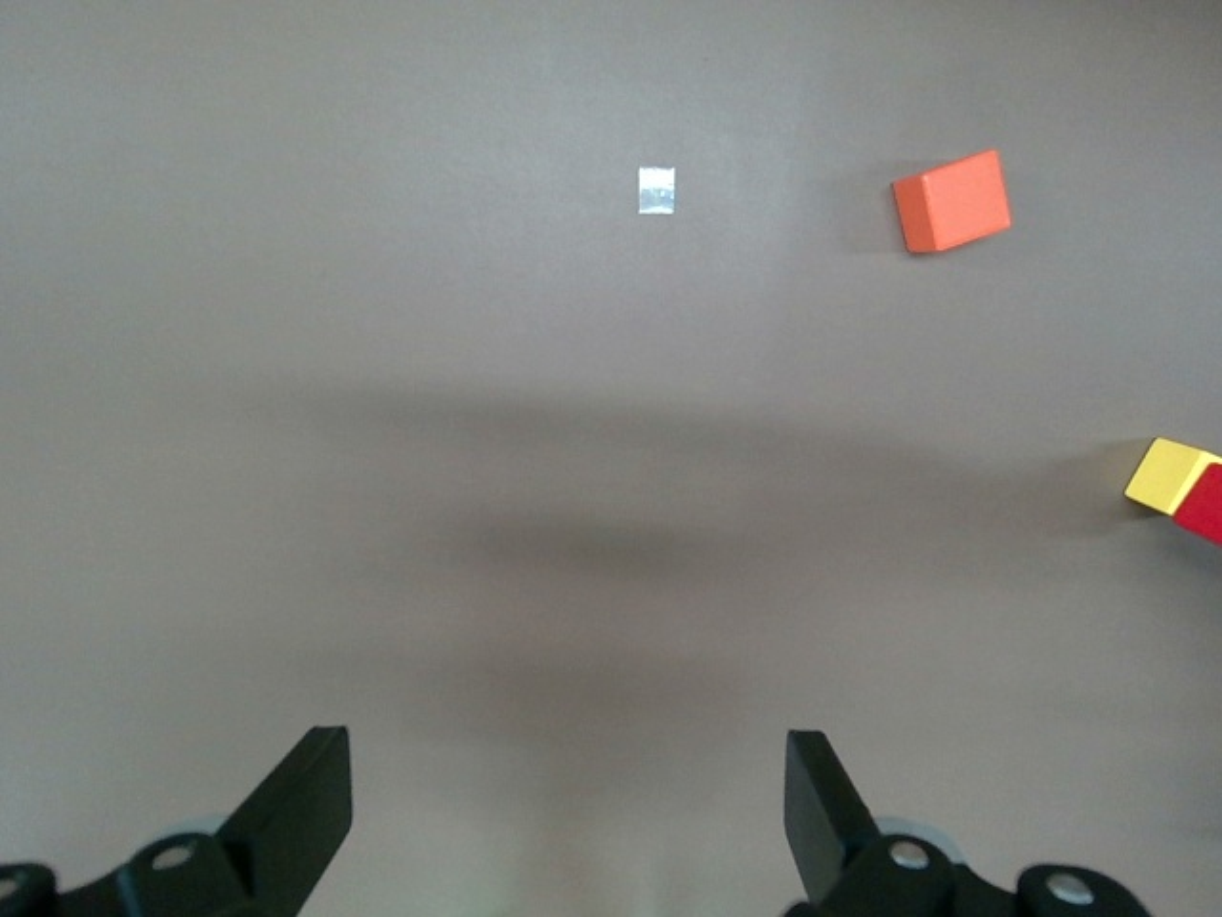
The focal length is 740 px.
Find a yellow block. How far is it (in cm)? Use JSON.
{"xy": [1169, 472], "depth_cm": 53.5}
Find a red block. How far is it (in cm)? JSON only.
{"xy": [1194, 507], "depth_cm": 51.0}
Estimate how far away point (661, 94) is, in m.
0.486
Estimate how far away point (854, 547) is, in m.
0.573
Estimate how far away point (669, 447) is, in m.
0.549
